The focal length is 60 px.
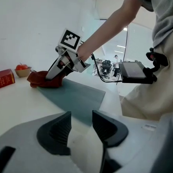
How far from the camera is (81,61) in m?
0.221

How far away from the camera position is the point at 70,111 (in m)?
0.135

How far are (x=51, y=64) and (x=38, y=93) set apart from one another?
1.562 feet

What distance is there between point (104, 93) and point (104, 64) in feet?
9.806

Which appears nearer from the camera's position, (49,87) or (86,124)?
(86,124)

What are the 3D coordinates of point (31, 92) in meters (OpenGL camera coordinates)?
(-0.193, -0.024, -0.158)

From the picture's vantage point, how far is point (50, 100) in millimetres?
154

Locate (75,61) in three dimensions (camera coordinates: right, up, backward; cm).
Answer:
(-3.5, 8.4, -18.4)

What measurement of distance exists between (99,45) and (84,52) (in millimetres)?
69

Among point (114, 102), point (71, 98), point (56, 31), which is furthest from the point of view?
point (56, 31)

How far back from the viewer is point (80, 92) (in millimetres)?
225

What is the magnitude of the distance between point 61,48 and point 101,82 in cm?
31.3

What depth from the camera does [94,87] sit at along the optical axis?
0.972 ft

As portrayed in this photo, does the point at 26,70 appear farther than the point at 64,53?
Yes

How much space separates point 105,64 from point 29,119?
10.544 ft

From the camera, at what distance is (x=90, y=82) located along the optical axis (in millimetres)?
348

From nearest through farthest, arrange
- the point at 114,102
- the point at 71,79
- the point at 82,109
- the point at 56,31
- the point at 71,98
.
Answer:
the point at 82,109, the point at 71,98, the point at 114,102, the point at 71,79, the point at 56,31

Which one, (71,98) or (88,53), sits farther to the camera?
(88,53)

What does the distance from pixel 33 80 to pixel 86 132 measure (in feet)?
0.726

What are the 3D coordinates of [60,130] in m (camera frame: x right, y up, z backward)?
(-0.033, -0.059, -0.064)

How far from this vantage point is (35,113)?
0.339ft

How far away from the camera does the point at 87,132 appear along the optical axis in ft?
0.330

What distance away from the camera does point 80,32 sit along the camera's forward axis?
2.524 feet
